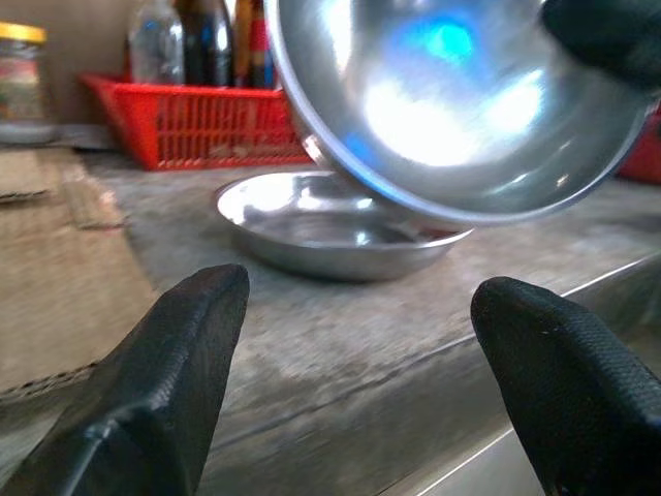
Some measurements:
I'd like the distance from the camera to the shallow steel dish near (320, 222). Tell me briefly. Approximately 31.1 cm.
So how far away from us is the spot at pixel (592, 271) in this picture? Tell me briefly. That's 27.8 cm.
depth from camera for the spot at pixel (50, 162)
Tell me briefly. That's 38.8 cm.
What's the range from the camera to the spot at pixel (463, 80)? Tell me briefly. It's 19.5 cm away.
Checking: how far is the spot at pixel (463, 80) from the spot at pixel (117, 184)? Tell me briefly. Roughly 30.4 cm.
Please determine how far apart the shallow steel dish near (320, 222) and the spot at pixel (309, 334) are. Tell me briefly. They're about 14.3 cm apart.
